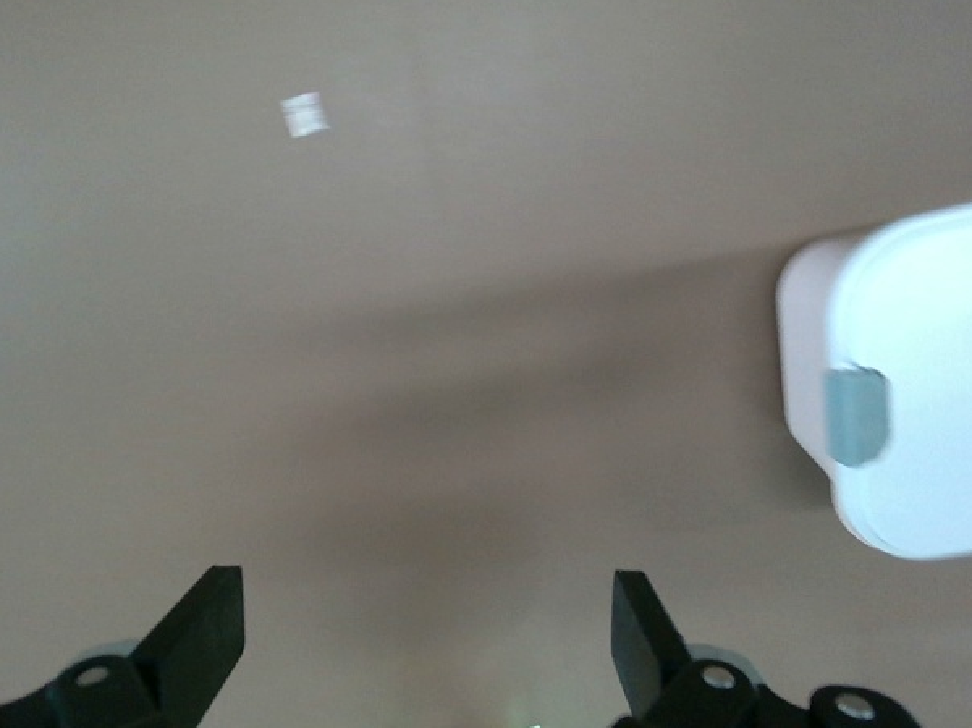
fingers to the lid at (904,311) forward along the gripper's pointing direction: 9.1 inches
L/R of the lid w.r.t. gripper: right
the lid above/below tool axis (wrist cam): 2.5 inches up
